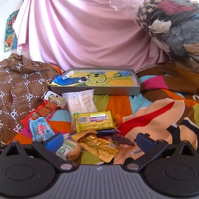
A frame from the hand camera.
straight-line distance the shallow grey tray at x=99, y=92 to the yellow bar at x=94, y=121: 13 centimeters.
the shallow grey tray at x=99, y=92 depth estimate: 40 centimeters.
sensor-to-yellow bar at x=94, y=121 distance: 30 centimeters.
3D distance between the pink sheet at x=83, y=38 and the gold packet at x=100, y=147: 60 centimeters.
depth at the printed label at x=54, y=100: 38 centimeters.
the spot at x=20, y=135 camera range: 25 centimeters.
